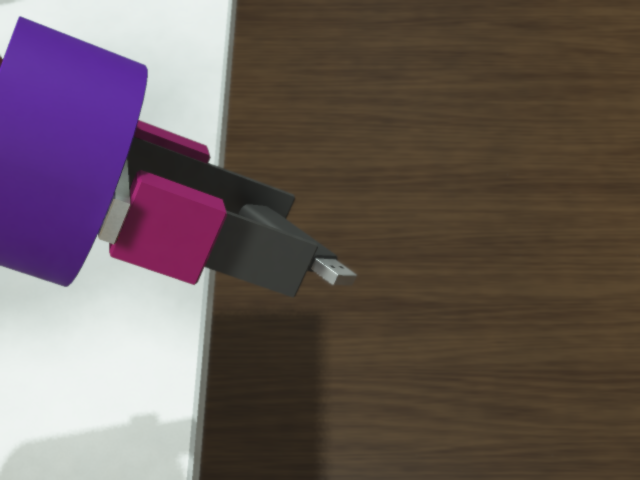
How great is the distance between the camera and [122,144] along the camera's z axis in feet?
1.26

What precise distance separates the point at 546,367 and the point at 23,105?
123.3 cm

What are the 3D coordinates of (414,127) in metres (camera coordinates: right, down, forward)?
(0.147, -0.175, 1.848)

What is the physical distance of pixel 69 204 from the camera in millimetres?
383

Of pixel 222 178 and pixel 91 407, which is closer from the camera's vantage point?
pixel 222 178

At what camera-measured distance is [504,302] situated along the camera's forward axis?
1604mm

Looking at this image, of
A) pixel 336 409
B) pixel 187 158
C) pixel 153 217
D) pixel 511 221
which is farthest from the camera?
pixel 511 221

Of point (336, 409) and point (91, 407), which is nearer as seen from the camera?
point (91, 407)

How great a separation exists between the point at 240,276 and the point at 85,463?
0.413 ft

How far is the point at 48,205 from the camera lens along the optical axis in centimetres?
38.2

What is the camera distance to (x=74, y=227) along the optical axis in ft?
1.27

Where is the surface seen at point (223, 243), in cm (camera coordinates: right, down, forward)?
(-3.3, 0.1, 41.2)

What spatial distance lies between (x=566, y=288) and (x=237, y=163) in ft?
1.71

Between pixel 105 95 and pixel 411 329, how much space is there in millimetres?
1209

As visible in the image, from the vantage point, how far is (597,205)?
5.683ft

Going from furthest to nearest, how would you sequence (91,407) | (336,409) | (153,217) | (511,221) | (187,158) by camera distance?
(511,221)
(336,409)
(91,407)
(187,158)
(153,217)

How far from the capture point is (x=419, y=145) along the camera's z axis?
5.968 feet

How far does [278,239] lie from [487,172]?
139.3cm

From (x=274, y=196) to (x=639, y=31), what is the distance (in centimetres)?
168.7

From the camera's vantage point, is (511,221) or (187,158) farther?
(511,221)

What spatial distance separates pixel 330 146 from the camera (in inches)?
71.51

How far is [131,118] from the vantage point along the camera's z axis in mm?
389

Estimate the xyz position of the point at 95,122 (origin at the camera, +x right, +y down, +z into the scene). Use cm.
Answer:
(-7.2, -3.8, 38.4)
